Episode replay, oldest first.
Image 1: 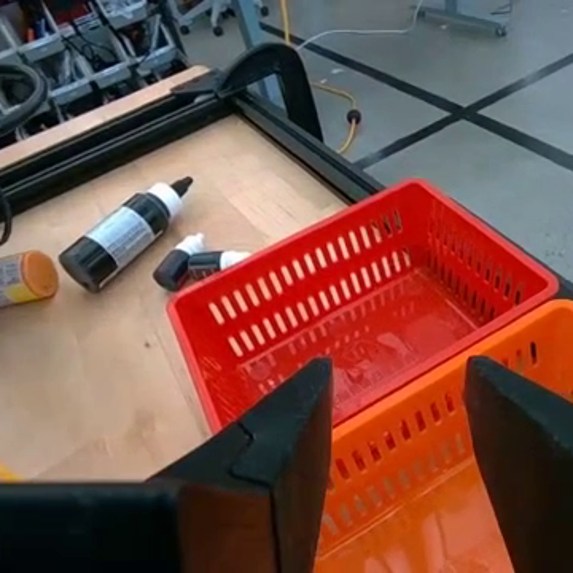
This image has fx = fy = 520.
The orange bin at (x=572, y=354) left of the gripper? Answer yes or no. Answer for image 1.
no
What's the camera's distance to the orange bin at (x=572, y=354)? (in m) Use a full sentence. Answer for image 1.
The depth of the orange bin at (x=572, y=354) is 0.205 m.
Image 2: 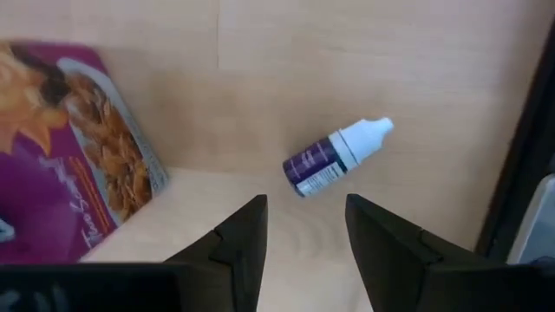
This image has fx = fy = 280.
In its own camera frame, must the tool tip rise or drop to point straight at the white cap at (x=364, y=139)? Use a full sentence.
To aim directly at the white cap at (x=364, y=139), the end effector must shift, in its own camera frame, up.
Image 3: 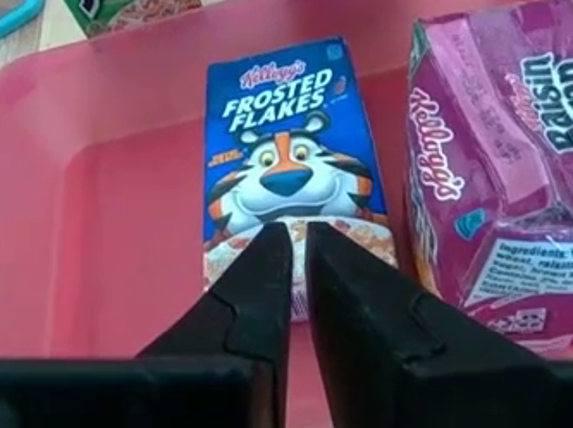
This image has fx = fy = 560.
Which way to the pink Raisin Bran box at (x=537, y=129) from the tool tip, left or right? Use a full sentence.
To bring the tool in line with the pink Raisin Bran box at (x=537, y=129), nudge it right.
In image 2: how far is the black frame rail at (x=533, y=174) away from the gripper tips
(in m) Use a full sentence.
The gap between the jaw tips and the black frame rail at (x=533, y=174) is about 0.101 m.
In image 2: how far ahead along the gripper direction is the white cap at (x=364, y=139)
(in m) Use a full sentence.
The along-axis distance from the fingertips to the white cap at (x=364, y=139) works out to 0.023 m.
